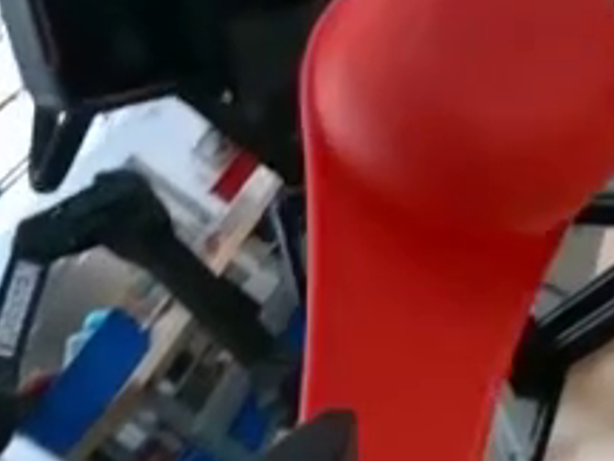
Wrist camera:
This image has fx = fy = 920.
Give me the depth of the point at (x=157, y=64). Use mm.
267mm.
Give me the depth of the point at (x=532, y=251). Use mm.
143mm.
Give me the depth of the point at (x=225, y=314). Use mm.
1054mm.
